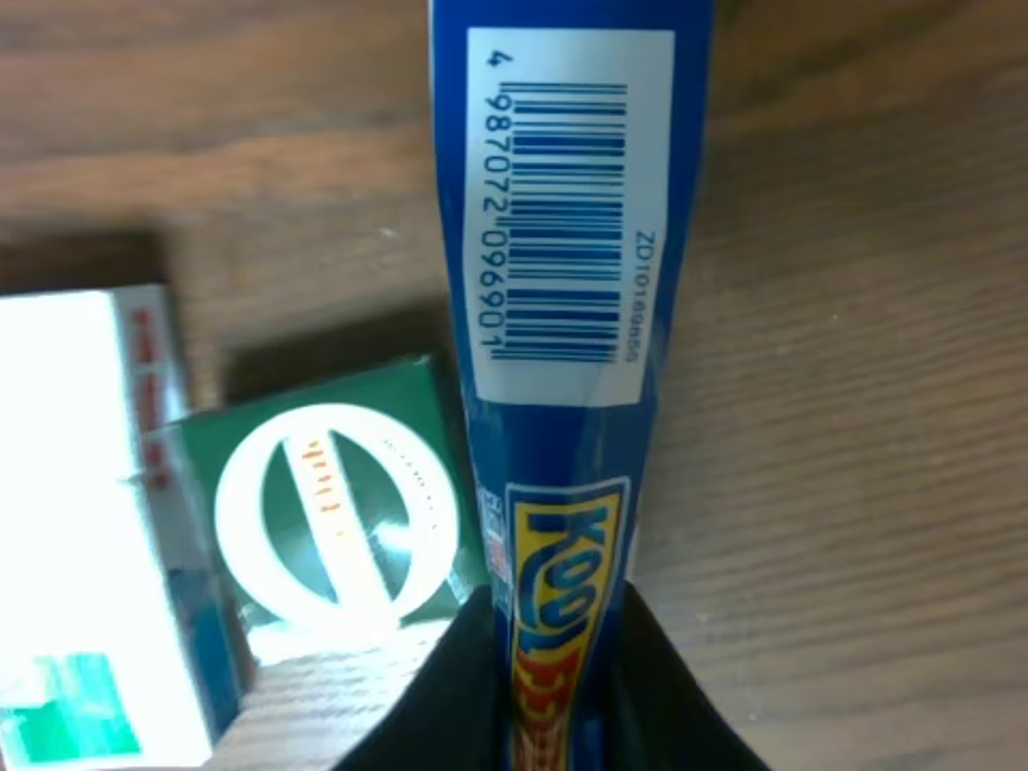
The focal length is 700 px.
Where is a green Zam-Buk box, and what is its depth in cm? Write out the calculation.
Location: (324, 474)
Endpoints: (301, 390), (370, 646)
Span in the image = √((370 - 301)² + (646 - 390)²) = 265 px
Actual span ≈ 6.5 cm
Distance = focal length × actual span / span in the image = 700 × 6.5 / 265 = 17.2 cm
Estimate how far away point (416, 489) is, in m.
0.161
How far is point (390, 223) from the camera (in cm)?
17.6
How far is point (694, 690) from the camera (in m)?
0.069
